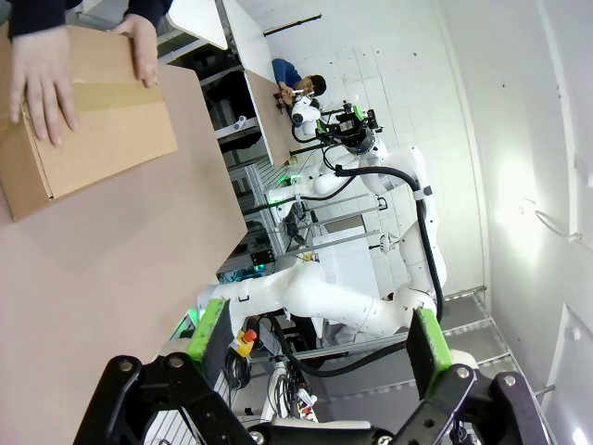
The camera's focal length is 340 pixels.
<question>What's the camera's distance to pixel [518, 108] (meters)? Round it.</question>
<answer>2.0</answer>
<question>what is distance of pixel [363, 387] to the camera
In meters, please. Round it.</question>
<answer>3.2</answer>
<question>Give the 3D distance separating pixel [158, 326] and pixel [547, 224]. In meters, please. Round it.</question>
<answer>2.5</answer>
<question>Find the distance between pixel [547, 224] and the camera. In meters, please. Round it.</question>
<answer>2.0</answer>
<question>Let me know the depth of pixel [246, 62]. In meters, please. Round it.</question>
<answer>1.8</answer>
<question>How far is pixel [333, 406] from where the picture was taken (meters)? Round it.</question>
<answer>3.1</answer>
<question>What margin of depth does pixel [235, 389] have over pixel [158, 326] (meters)? Round it.</question>
<answer>0.5</answer>
